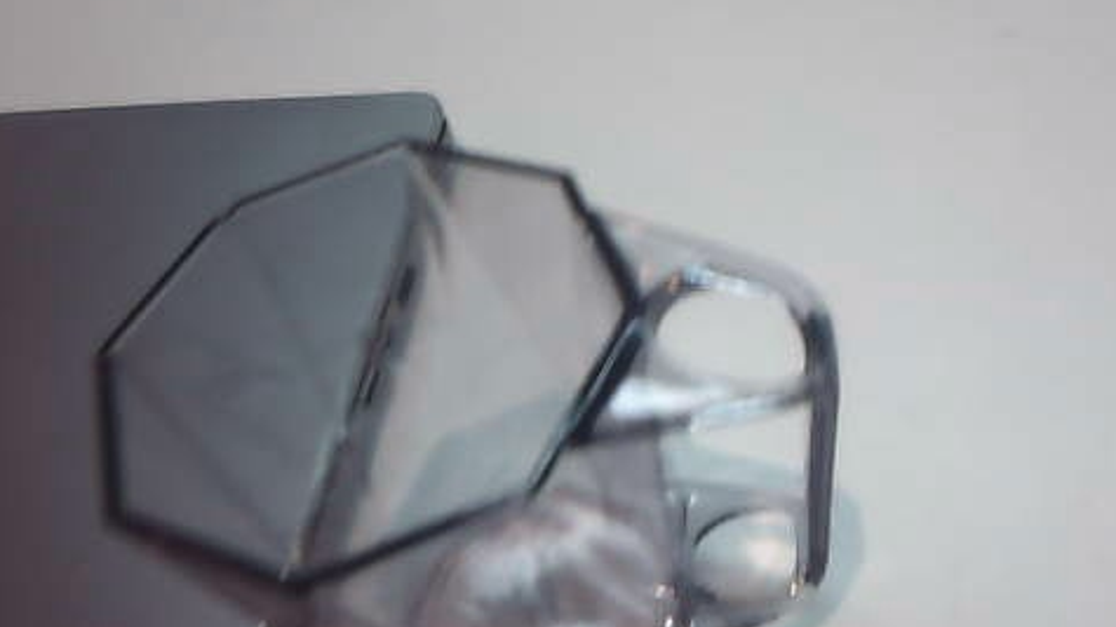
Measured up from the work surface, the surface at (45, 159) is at 22 millimetres.
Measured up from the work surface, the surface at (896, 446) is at 0 millimetres.
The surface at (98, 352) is 21 millimetres above the work surface.
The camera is 218 millimetres above the work surface.
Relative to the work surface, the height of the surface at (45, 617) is 20 millimetres.
